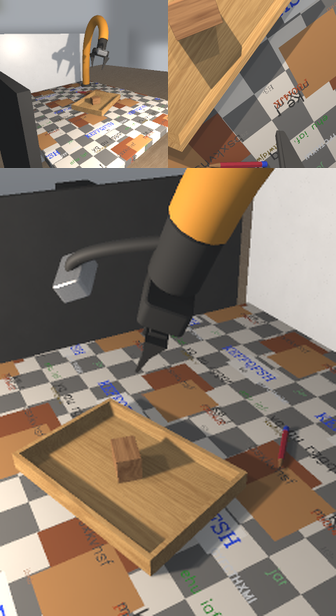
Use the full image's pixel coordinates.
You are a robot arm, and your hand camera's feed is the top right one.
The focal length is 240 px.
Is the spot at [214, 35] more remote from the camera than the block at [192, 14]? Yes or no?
yes

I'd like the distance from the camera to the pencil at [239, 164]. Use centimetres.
37.9 cm

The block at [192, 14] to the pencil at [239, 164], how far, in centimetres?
24.4 cm

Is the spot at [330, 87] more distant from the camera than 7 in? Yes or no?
yes

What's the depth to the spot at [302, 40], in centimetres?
35.3 cm

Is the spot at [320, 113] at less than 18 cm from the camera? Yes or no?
no

